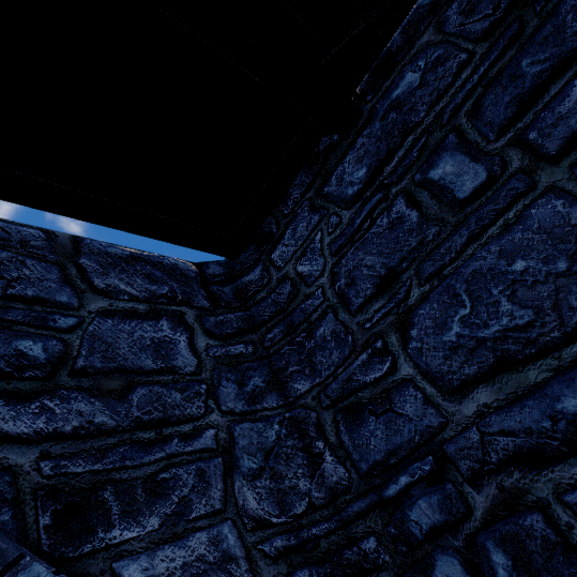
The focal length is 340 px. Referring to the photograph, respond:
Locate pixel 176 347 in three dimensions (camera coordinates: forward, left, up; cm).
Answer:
(253, 83, -44)

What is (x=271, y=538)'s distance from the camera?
1.94 meters

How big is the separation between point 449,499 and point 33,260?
2.96 metres

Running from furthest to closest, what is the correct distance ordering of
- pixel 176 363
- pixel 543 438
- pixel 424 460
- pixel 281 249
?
pixel 281 249 > pixel 176 363 > pixel 424 460 > pixel 543 438

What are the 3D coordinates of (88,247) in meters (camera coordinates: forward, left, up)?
(2.73, 1.60, 0.32)

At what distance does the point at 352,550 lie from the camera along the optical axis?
6.75 ft

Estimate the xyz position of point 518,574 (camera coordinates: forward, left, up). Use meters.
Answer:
(1.59, -1.06, -1.32)

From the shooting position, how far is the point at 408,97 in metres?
2.42

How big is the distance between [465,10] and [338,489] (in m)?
3.21

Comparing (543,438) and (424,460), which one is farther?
(424,460)

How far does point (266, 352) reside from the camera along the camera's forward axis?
2910mm

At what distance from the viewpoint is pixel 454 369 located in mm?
1922

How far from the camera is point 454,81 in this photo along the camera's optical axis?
2.19 m

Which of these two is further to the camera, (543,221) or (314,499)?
(314,499)

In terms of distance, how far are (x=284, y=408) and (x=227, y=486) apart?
72 centimetres

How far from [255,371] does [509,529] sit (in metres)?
1.79

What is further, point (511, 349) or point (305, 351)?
point (305, 351)

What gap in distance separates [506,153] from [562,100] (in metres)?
0.32

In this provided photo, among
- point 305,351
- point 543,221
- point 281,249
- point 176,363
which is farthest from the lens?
point 281,249

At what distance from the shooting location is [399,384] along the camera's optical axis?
7.01 ft

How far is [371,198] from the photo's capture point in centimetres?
251

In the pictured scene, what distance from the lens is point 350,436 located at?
2332mm

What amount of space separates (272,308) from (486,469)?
1.90m
